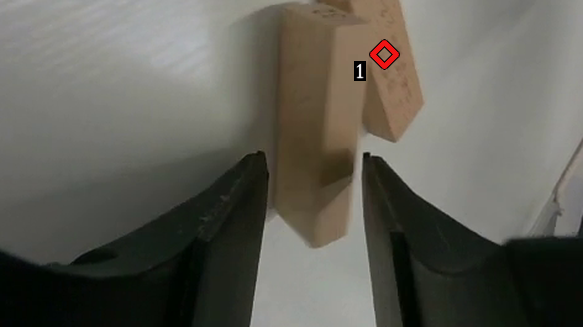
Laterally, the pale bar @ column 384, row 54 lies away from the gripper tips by 2.5 cm right.
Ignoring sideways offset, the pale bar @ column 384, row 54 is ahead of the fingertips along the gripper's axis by 4.2 cm.
